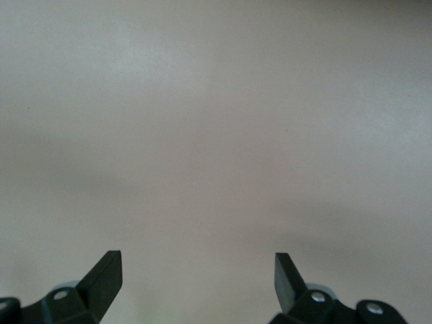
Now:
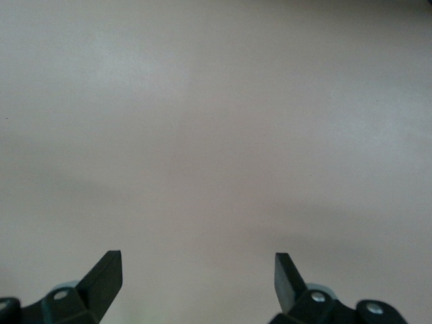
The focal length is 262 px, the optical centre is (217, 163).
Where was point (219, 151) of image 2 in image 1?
[239, 145]
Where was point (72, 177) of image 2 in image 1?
[91, 168]
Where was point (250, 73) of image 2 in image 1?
[275, 64]
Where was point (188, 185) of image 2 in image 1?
[207, 179]
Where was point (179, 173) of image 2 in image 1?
[198, 166]
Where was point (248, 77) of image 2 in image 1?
[272, 69]
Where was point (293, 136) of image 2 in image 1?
[317, 131]
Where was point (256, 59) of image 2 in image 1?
[281, 50]
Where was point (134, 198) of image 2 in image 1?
[152, 190]
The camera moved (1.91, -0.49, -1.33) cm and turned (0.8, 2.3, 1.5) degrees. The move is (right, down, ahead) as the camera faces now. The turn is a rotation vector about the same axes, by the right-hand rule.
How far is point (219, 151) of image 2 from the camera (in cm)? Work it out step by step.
In image 1: (239, 145)
Lens distortion: small
Without the rotation = (239, 145) rotated by (-0.8, -2.3, -1.5) degrees = (228, 148)
Disparity in x = 228 - 219 = 9 px, too small to triangulate
Depth by eye ~ 54.7 cm
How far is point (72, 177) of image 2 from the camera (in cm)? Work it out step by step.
In image 1: (91, 168)
Lens distortion: small
Without the rotation = (91, 168) rotated by (-0.8, -2.3, -1.5) degrees = (78, 175)
Disparity in x = 78 - 72 = 6 px, too small to triangulate
Depth by eye ~ 57.1 cm
